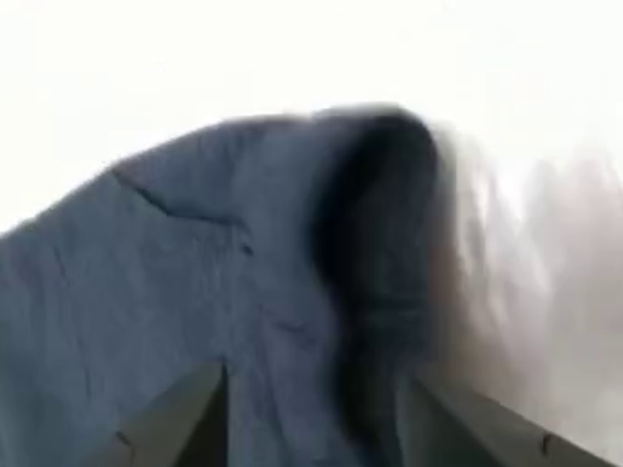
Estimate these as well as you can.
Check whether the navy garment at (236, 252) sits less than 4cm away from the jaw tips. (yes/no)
no

